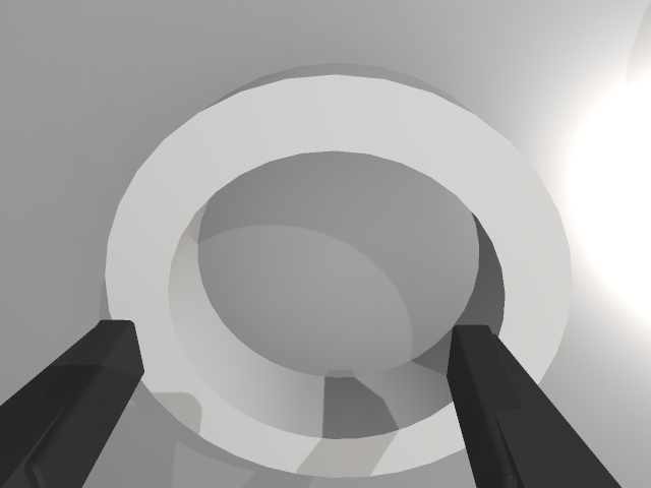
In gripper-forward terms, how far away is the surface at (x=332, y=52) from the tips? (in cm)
3.9
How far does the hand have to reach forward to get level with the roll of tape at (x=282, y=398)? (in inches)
1.0
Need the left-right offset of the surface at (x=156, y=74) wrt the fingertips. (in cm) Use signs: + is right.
-3.4
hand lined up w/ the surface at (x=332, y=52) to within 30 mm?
no
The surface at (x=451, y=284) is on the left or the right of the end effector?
right
